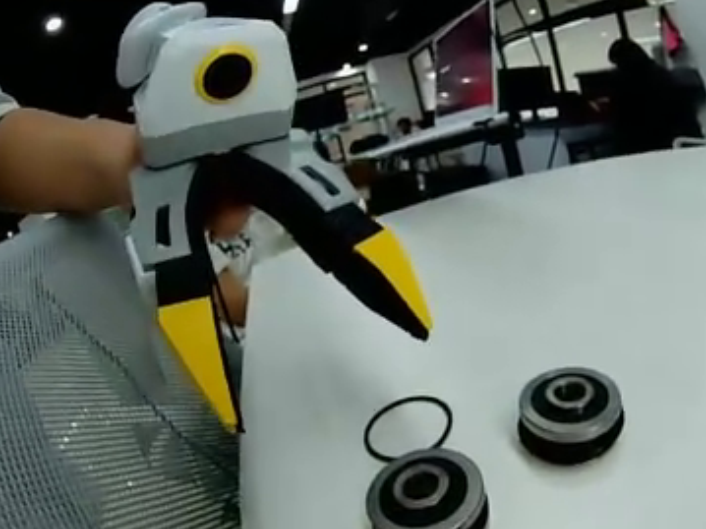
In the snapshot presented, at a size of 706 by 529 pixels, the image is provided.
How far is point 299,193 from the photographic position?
19.0 centimetres

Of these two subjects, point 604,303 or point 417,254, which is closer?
point 604,303

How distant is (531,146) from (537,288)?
169.4 cm

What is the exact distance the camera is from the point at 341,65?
4.744 meters

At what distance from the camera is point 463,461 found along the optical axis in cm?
12.8

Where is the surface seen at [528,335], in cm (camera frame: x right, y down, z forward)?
(9.9, 3.9, 21.9)

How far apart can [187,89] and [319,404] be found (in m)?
0.174

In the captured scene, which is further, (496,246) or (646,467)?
(496,246)

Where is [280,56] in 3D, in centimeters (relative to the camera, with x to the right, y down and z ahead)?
(-3.8, -9.7, 17.5)

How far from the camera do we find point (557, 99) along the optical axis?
6.955 ft

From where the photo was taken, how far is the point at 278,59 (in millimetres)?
175

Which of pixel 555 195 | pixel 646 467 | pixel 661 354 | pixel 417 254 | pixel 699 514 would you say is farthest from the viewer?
pixel 555 195

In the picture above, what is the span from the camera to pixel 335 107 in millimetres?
3121

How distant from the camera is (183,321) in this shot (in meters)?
0.136

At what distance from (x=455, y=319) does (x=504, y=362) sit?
2.50 inches

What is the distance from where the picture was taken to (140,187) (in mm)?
174

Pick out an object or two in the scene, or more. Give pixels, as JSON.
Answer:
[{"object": "thin black rubber ring", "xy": [410, 427]}]

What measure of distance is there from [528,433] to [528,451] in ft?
0.037
